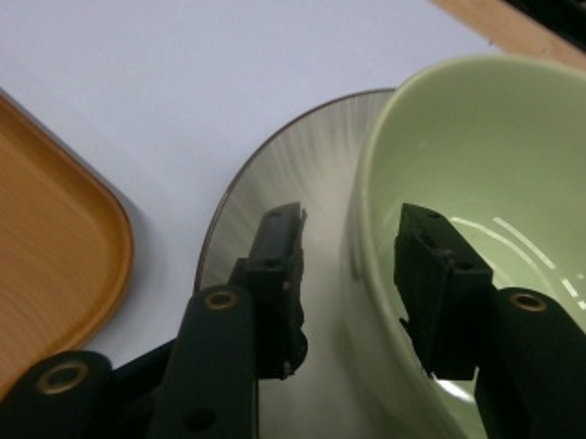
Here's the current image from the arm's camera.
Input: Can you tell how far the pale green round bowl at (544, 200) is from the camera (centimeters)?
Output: 13.7 centimetres
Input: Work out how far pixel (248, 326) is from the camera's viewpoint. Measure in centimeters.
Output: 6.2 centimetres
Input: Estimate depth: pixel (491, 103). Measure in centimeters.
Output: 11.3 centimetres
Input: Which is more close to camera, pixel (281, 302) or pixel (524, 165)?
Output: Pixel (281, 302)
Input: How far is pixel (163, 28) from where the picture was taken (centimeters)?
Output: 19.2 centimetres
